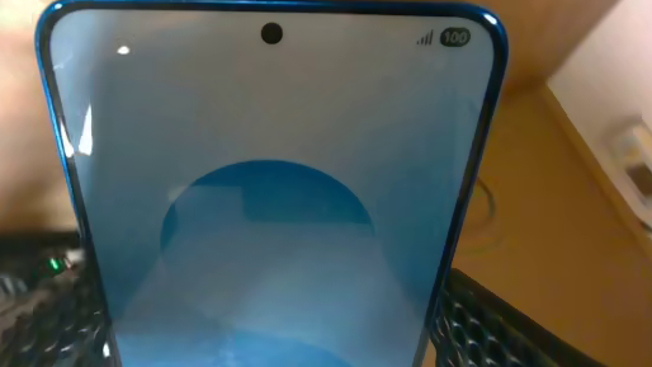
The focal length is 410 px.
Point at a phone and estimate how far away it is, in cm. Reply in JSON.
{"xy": [272, 121], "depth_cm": 7.2}
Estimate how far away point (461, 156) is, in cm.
7.5
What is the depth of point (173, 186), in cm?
7.8
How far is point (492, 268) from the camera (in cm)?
78.2
